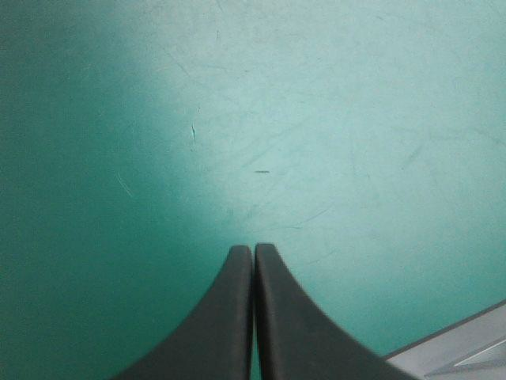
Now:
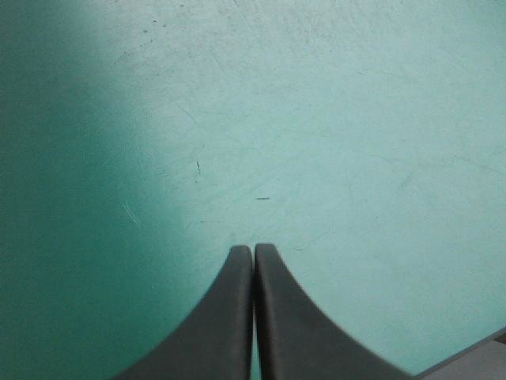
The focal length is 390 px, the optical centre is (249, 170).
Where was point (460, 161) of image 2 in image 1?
[474, 133]
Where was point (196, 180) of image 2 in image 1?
[191, 149]
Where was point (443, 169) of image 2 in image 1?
[454, 142]
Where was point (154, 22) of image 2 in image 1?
out of view
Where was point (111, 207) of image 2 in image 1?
[102, 178]
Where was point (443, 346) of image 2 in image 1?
[425, 323]
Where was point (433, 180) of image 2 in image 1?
[442, 154]
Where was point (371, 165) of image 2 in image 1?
[379, 136]
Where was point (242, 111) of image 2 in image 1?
[242, 64]
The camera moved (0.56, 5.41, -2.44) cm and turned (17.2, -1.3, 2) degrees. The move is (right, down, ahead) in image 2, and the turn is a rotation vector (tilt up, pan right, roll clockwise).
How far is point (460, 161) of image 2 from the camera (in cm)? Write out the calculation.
Same point in image 1: (474, 133)
Lens distortion: small
Without the rotation = (474, 133) rotated by (-17.2, 1.3, -2) degrees = (490, 243)
Disparity in y = 243 - 161 = 82 px
Pixels from centre = 243 - 170 = 73 px
Depth = (focal length * move down - pixels from centre * move ahead) / disparity = (390 * 5.41 - 73 * (-2.44)) / 82 = (2109.9 - (-178.12)) / 82 = 2288.02 / 82 = 27.9 cm
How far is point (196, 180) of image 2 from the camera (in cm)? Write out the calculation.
Same point in image 1: (191, 149)
Lens distortion: small
Without the rotation = (191, 149) rotated by (-17.2, 1.3, -2) degrees = (200, 270)
Disparity in y = 270 - 180 = 90 px
Pixels from centre = 270 - 170 = 100 px
Depth = (focal length * move down - pixels from centre * move ahead) / disparity = (390 * 5.41 - 100 * (-2.44)) / 90 = (2109.9 - (-244)) / 90 = 2353.9 / 90 = 26.2 cm
